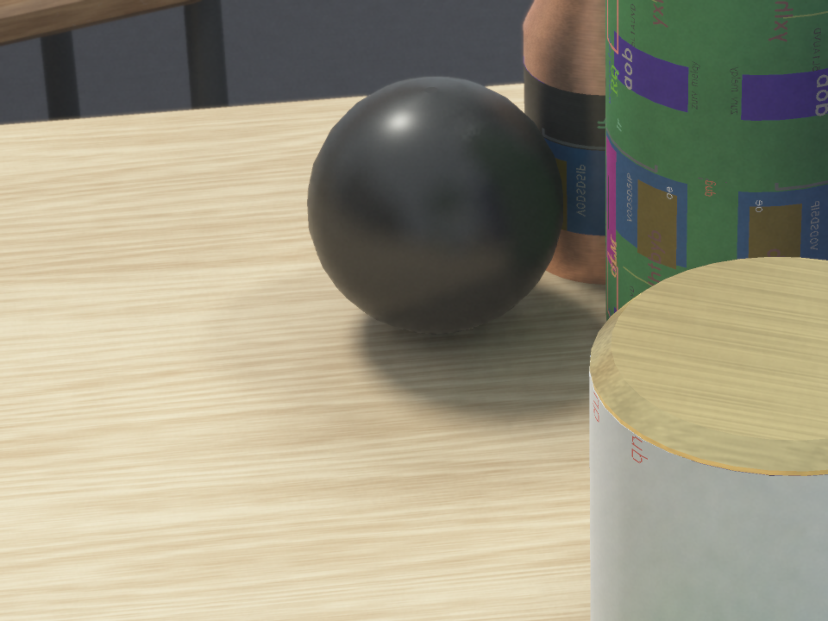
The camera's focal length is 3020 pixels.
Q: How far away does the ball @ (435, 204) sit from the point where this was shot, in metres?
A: about 0.747 meters
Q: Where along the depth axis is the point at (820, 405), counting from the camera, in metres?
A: about 0.551 meters
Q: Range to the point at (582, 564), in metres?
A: about 0.699 meters
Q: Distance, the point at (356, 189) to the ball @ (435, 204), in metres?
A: about 0.021 meters
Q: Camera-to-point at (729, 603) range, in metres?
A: about 0.558 meters
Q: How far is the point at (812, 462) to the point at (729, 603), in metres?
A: about 0.035 meters
